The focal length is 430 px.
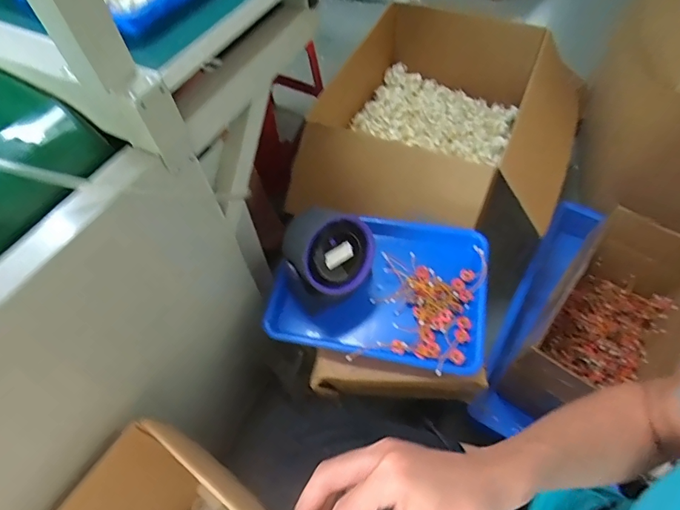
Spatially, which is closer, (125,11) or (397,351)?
(125,11)

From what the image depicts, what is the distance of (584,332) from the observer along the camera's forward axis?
91.8 centimetres

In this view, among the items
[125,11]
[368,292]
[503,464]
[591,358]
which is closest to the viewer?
[503,464]

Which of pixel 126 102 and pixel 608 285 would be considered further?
pixel 608 285

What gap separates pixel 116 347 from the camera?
0.550m

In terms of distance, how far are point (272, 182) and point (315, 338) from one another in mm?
604

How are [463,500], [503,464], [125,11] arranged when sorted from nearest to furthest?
[463,500], [503,464], [125,11]

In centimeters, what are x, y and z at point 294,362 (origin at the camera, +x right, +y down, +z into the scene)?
(-10.1, 24.0, 96.6)

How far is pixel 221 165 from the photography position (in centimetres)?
57.0

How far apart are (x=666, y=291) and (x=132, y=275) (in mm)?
1069

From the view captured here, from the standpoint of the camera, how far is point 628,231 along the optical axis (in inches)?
34.47

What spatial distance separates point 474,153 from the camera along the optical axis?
116.7cm

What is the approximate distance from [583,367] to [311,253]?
0.640m

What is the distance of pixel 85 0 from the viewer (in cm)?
34.5

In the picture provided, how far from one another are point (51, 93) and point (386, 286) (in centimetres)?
51.1

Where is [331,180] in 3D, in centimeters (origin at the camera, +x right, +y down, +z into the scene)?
(-1.7, -15.7, 91.6)

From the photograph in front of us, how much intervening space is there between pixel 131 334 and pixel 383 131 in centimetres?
83.2

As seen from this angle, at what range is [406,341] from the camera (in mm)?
660

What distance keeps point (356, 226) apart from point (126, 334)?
33.3 centimetres

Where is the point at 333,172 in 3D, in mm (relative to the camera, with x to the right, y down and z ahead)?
(-13, -171, 902)

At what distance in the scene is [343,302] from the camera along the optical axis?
707mm

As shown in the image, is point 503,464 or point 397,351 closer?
point 503,464

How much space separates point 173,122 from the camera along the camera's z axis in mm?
429
